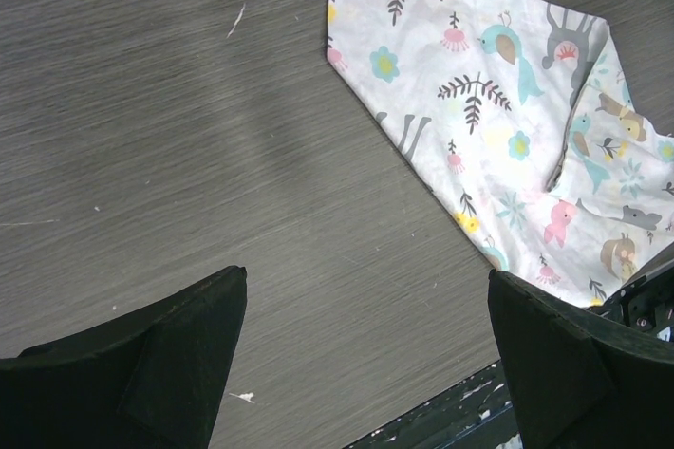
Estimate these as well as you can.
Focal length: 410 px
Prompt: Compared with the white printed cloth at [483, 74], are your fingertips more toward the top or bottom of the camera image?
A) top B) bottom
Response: B) bottom

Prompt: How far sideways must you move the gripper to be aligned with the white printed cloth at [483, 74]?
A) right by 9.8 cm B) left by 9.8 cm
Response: A) right by 9.8 cm

